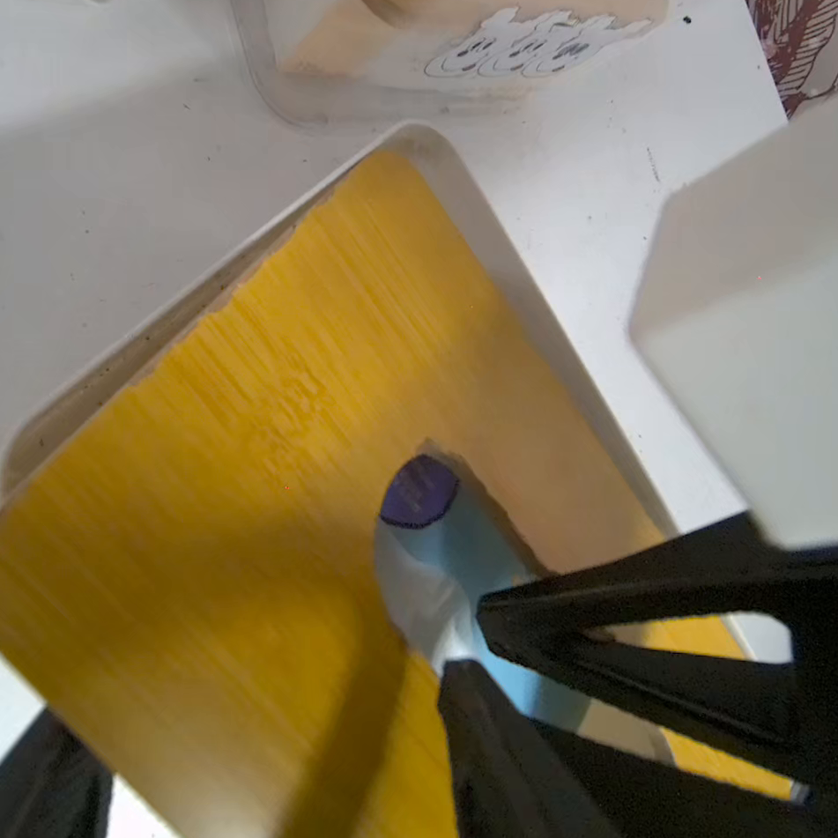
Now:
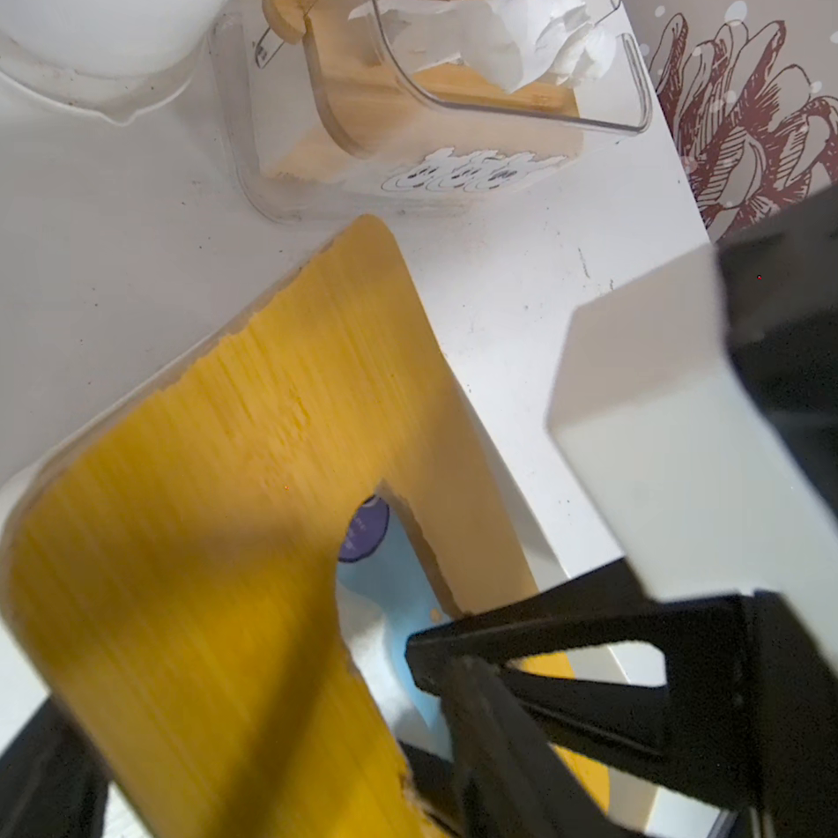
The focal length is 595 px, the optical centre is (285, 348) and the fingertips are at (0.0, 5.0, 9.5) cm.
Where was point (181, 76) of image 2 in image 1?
out of view
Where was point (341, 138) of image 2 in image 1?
[376, 2]
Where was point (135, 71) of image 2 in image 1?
out of view
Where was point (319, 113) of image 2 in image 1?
out of view
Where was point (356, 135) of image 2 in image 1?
out of view
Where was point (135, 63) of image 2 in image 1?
out of view
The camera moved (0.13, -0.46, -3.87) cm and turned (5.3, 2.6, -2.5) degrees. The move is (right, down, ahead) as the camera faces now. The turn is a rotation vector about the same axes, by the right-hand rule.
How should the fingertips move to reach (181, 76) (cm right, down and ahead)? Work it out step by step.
In image 1: out of view, so can't triangulate
Estimated depth ≈ 25.2 cm
Right of the camera ≈ -4.4 cm
Down from the camera ≈ -10.8 cm
From the fingertips = (right, down, depth) − fingertips = (-4.4, -10.8, 25.2) − (0.0, 5.0, 9.5) = (-4.4, -15.8, 15.7) cm
Would closing now pinch that exact spot? no
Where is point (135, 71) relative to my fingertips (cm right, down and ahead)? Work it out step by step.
In image 1: out of view, so can't triangulate
Estimated depth ≈ 22.7 cm
Right of the camera ≈ -5.7 cm
Down from the camera ≈ -9.9 cm
From the fingertips = (right, down, depth) − fingertips = (-5.7, -9.9, 22.7) − (0.0, 5.0, 9.5) = (-5.7, -14.9, 13.2) cm
Would closing now pinch that exact spot? no
